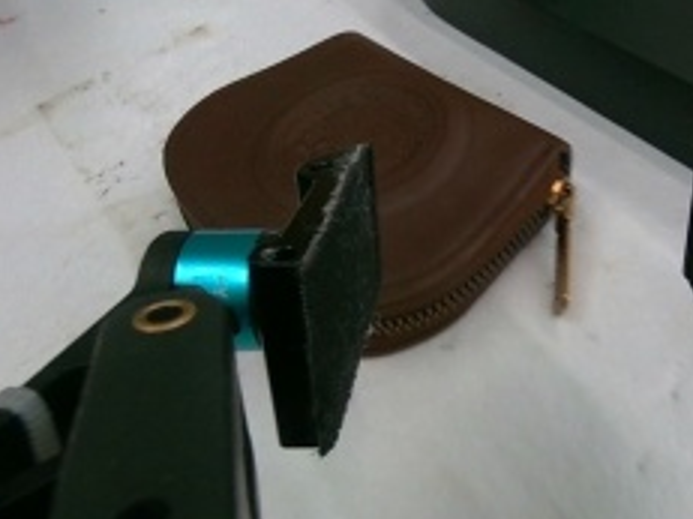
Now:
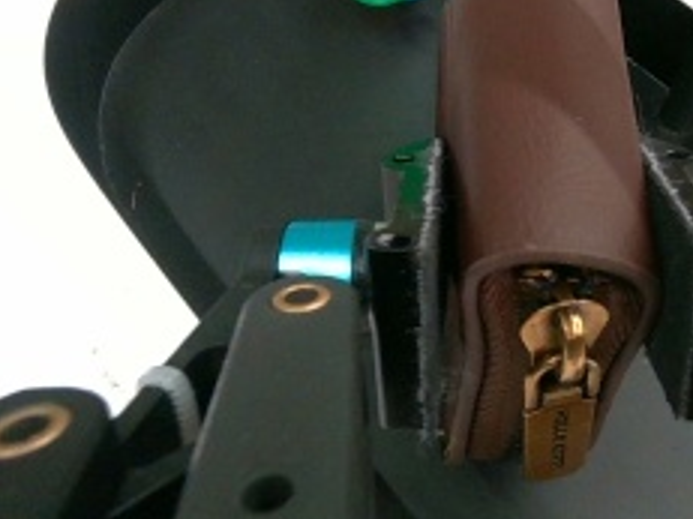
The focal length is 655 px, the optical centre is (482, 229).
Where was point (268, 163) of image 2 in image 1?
out of view
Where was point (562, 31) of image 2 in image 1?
out of view
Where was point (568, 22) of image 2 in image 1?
out of view
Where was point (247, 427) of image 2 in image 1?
on the gripper
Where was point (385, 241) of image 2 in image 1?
on the gripper
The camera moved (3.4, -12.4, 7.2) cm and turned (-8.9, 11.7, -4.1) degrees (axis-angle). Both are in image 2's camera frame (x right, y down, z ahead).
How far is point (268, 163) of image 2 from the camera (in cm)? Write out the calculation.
Match in image 1: out of view, so can't triangulate
Estimated depth ≈ 18.4 cm
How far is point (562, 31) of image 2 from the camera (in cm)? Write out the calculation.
Match in image 1: out of view, so can't triangulate
Estimated depth ≈ 10.8 cm
